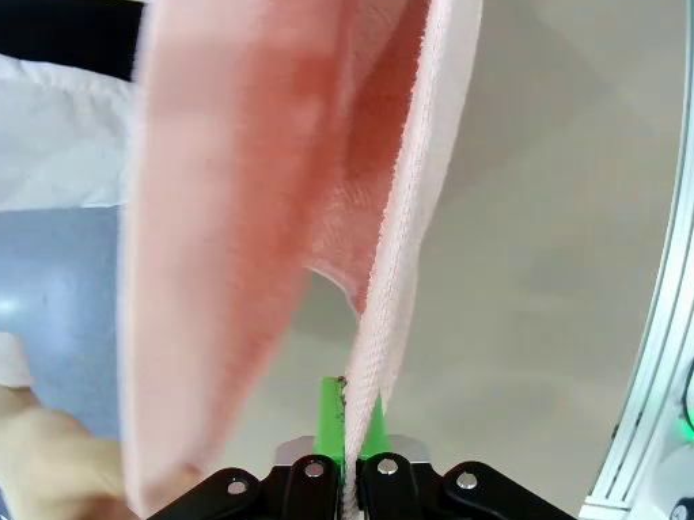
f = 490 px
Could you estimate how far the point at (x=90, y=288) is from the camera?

roughly 178.5 cm

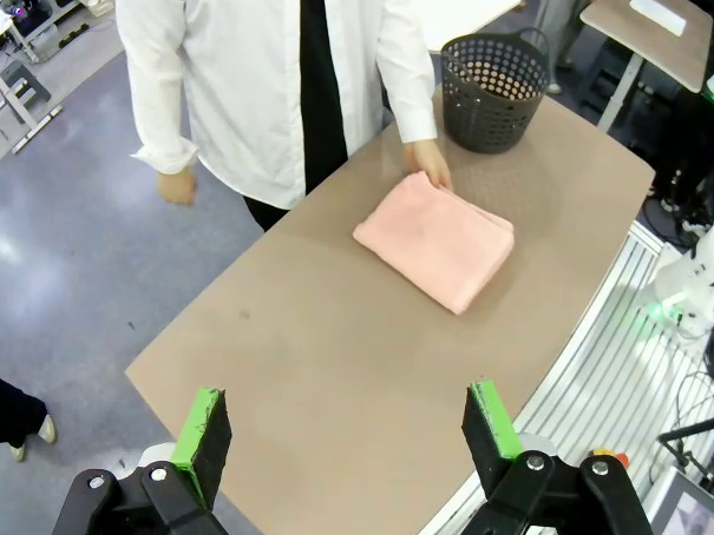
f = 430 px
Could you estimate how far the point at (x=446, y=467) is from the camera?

roughly 65.5 cm

